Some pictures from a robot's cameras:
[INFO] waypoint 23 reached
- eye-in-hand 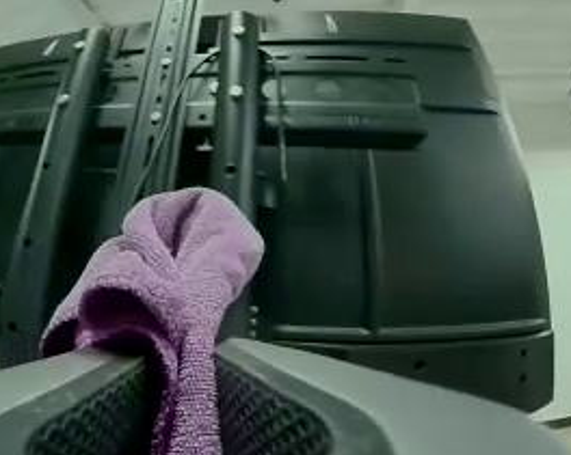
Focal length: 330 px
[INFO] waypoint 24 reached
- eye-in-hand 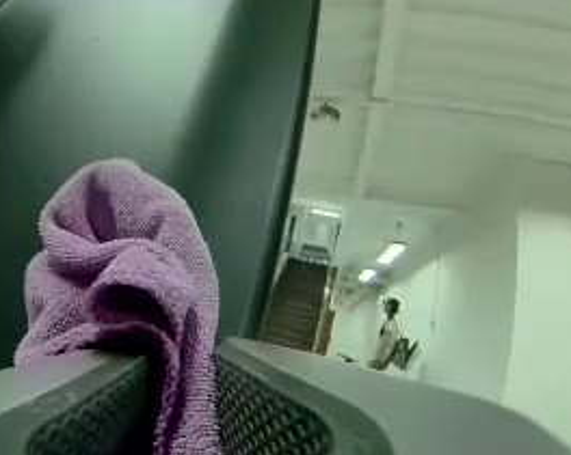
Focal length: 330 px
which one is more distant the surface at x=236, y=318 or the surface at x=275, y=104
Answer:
surface at x=275, y=104
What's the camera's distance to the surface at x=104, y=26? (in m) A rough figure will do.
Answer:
0.18
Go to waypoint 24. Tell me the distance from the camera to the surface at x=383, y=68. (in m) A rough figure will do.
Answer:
1.83
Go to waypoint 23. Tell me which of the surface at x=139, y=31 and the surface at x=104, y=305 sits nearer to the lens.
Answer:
surface at x=104, y=305
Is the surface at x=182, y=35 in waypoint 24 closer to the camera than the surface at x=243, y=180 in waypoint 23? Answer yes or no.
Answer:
Yes
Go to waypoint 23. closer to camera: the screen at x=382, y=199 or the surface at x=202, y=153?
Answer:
surface at x=202, y=153
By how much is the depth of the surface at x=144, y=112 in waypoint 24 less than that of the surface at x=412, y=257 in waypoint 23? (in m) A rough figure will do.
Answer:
0.27
